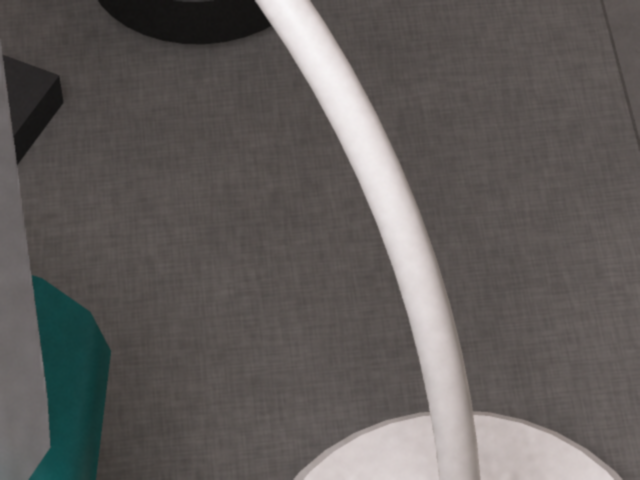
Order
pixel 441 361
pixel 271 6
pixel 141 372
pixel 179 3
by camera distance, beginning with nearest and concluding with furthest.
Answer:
pixel 271 6
pixel 441 361
pixel 141 372
pixel 179 3

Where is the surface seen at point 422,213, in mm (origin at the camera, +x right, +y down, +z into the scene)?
(43, -11, 904)

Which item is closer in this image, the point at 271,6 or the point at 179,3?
the point at 271,6

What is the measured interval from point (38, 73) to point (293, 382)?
187 millimetres

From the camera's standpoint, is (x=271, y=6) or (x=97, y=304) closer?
(x=271, y=6)

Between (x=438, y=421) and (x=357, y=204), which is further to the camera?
(x=357, y=204)

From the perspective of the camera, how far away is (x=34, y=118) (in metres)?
0.923

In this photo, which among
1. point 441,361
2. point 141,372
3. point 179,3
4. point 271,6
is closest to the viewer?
point 271,6

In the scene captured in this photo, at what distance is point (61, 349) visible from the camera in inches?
26.26

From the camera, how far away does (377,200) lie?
65.1 centimetres

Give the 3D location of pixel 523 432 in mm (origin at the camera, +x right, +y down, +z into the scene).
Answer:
(77, 73, 816)

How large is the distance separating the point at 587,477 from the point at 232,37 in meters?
0.274

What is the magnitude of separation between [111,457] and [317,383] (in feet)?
0.282

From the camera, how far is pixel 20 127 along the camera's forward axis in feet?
2.996

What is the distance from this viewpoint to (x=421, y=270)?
662 millimetres

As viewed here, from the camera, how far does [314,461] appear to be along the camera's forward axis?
0.813 meters

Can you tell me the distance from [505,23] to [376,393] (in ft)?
0.683

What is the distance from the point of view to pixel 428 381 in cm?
69.0

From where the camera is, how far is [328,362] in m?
0.858

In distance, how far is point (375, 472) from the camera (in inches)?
31.71

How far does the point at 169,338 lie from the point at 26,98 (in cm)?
13.2

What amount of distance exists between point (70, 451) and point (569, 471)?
8.97 inches

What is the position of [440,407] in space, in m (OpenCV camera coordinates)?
(0.039, 0.054, 0.695)
